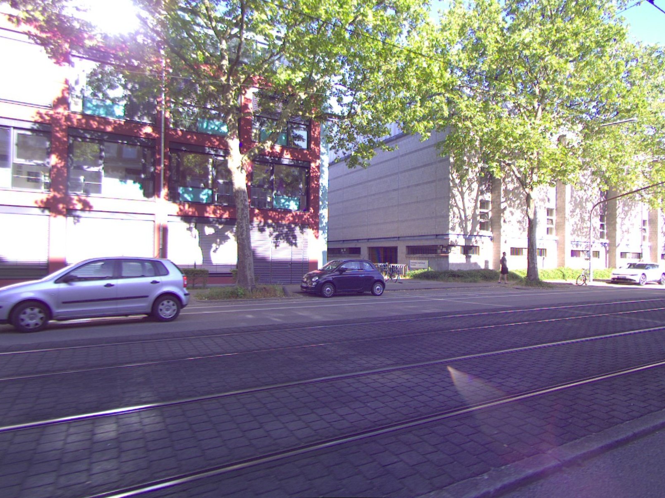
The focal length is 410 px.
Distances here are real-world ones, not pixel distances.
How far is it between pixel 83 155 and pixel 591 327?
941 inches

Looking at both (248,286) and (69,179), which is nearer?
(248,286)

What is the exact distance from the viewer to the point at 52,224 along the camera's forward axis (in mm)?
16597

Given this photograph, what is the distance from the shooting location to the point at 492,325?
315 inches

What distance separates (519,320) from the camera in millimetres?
8668

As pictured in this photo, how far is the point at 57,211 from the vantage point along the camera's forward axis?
656 inches

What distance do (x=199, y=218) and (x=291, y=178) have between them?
8959 millimetres

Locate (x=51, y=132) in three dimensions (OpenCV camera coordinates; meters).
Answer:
(-11.06, -4.42, 16.57)

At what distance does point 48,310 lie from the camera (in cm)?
822

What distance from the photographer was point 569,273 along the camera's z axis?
99.9ft

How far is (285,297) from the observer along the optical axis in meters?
14.9

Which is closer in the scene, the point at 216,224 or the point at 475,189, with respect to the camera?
the point at 216,224

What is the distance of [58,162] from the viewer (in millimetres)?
16664

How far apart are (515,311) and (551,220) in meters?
26.1

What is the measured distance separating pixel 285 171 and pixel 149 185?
7.56m

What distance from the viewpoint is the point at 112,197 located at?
17.5 meters

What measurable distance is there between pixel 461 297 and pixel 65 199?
15976mm

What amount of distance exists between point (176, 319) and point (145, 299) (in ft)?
2.55

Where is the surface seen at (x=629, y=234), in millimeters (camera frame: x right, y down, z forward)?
(28159, -1327, 37859)

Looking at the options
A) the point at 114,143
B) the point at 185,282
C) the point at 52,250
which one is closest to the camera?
the point at 185,282

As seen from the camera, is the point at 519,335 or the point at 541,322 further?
the point at 541,322

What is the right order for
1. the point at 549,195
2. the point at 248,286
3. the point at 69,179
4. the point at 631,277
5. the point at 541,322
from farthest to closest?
the point at 549,195, the point at 631,277, the point at 69,179, the point at 248,286, the point at 541,322

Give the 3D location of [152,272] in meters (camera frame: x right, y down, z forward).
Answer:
(-4.08, 0.51, 9.47)
